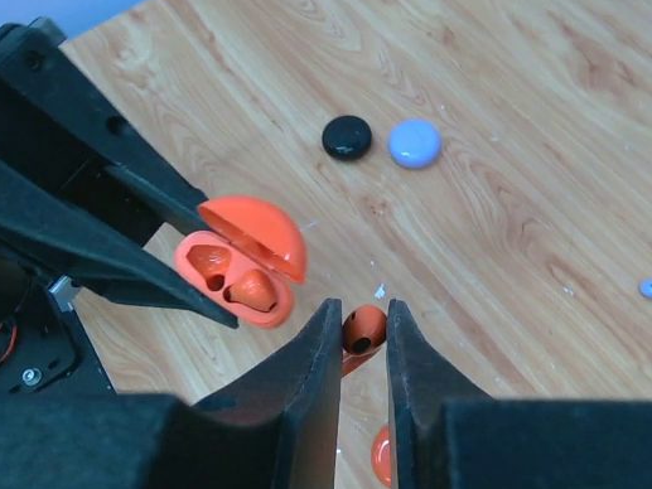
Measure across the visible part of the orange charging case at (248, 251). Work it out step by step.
True size ≈ 4.1 cm
Edges: (221, 303), (273, 205)
Apparent size = sqrt((273 - 221)^2 + (303 - 205)^2) = 111 px
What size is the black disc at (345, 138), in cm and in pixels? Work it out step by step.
True size ≈ 4.8 cm
Edges: (322, 138), (371, 138)
Apparent size = 371 - 322 = 49 px
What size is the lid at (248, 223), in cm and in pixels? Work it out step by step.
True size ≈ 4.1 cm
Edges: (207, 201), (305, 254)
Apparent size = sqrt((305 - 207)^2 + (254 - 201)^2) = 111 px
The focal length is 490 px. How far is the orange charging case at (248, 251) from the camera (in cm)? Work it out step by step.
Distance = focal length * true size / apparent size = 490 * 4.1 / 111 = 18.1 cm
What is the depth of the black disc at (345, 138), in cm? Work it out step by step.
Distance = focal length * true size / apparent size = 490 * 4.8 / 49 = 48.0 cm
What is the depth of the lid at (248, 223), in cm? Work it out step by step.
Distance = focal length * true size / apparent size = 490 * 4.1 / 111 = 18.1 cm
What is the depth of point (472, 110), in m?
0.499
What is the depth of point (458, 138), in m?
0.486
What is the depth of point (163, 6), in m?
0.590
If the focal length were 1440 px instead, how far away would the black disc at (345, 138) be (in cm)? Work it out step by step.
Distance = focal length * true size / apparent size = 1440 * 4.8 / 49 = 141.1 cm
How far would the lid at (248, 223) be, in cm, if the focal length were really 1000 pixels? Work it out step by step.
Distance = focal length * true size / apparent size = 1000 * 4.1 / 111 = 36.9 cm
